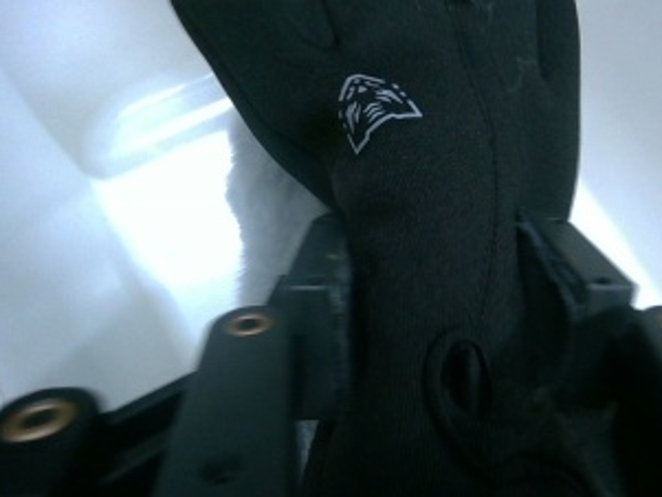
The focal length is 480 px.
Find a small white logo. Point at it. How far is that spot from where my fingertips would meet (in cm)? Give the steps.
Where the fingertips would meet: at (426, 236), depth ~ 10.8 cm
Small white logo: at (374, 106), depth ~ 10.0 cm
Ahead = object depth - fingertip depth = 10.0 - 10.8 = -0.8 cm
Right of the fingertips ~ -1.1 cm
Down from the fingertips ~ -2.7 cm
Straight-line distance = sqrt(ahead**2 + right**2 + down**2) = sqrt((-0.8)**2 + (-1.1)**2 + (-2.7)**2) = 3.0 cm
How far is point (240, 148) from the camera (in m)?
0.198
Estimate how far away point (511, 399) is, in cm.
8.7
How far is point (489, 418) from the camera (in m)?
0.085
